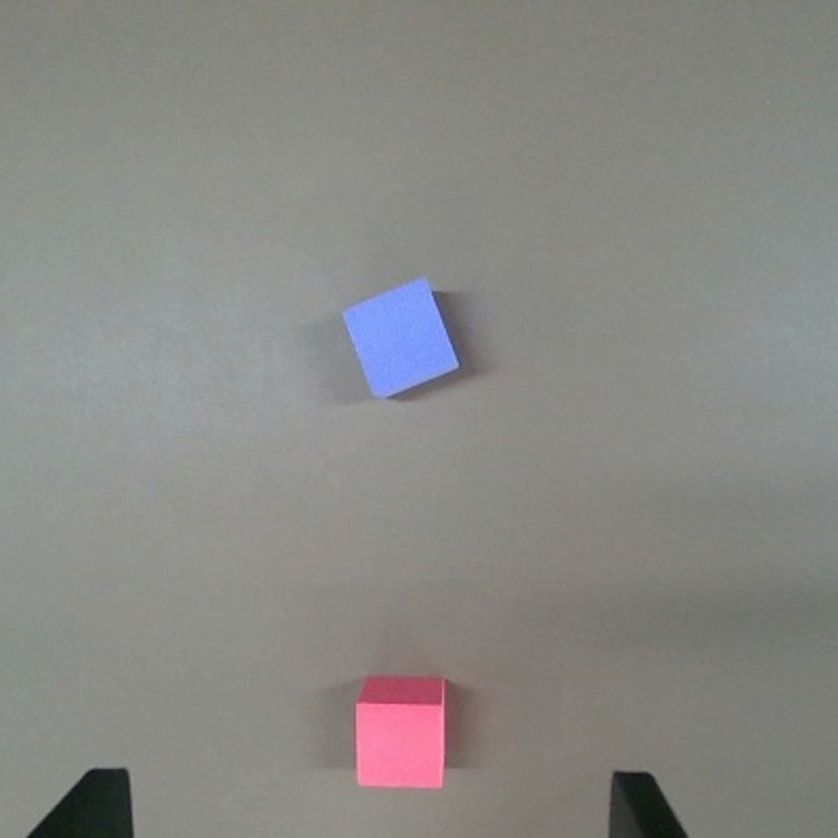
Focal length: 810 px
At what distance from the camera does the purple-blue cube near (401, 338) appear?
Approximately 536 mm.
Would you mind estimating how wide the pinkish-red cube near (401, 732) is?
That'd be about 62 mm.
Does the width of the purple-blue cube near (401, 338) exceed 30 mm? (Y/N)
Y
